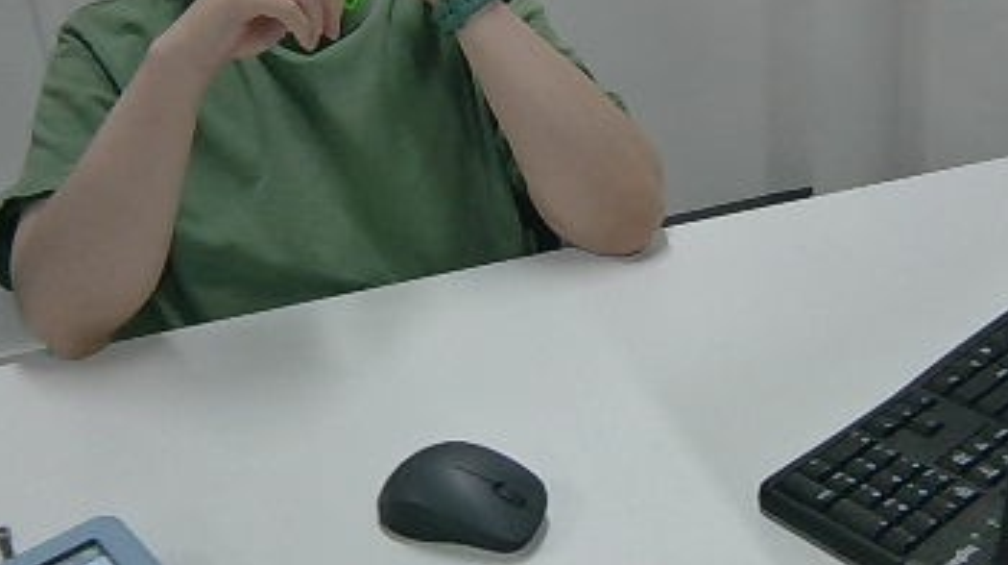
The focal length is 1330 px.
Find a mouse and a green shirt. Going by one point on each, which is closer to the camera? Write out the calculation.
Mouse: pixel (456, 494), depth ≈ 79.4 cm
Green shirt: pixel (349, 168), depth ≈ 113.4 cm
Depths: 79.4 < 113.4
Closer to the camera: mouse
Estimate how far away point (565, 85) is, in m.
1.070
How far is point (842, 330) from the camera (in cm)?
98.0
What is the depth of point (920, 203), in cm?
115.4
